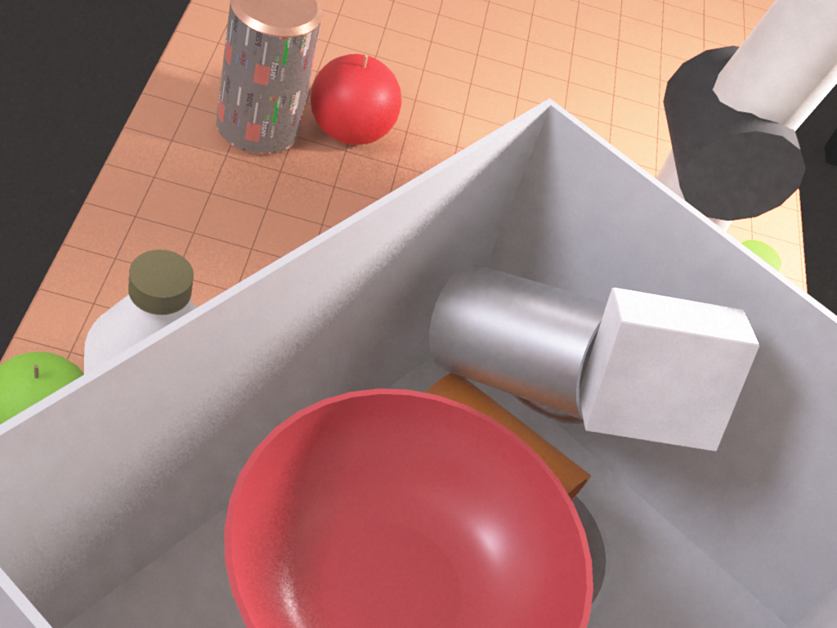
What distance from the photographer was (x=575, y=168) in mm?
676

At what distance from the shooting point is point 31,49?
221.0 centimetres

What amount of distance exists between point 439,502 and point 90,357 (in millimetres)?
188

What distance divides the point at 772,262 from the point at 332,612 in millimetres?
384

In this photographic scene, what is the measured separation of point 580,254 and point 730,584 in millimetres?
236

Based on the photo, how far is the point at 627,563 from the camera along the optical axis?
74.0 cm

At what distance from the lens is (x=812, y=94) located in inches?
29.44

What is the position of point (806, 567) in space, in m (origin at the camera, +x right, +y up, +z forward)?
(0.234, -0.152, 0.702)

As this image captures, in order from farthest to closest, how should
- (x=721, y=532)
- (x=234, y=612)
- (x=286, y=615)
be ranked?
(x=721, y=532), (x=234, y=612), (x=286, y=615)

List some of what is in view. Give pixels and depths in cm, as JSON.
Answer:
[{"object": "can", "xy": [266, 73], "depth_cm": 83.9}, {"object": "box", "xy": [666, 370], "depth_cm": 59.3}]

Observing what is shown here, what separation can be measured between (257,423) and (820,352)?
0.308 metres

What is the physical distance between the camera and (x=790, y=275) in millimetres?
954

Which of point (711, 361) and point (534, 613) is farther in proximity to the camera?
point (711, 361)

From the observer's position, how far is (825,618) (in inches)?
24.61

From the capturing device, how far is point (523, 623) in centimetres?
53.8

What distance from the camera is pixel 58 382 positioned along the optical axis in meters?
0.667

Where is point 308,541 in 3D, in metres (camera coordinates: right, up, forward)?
(-0.052, -0.108, 0.550)
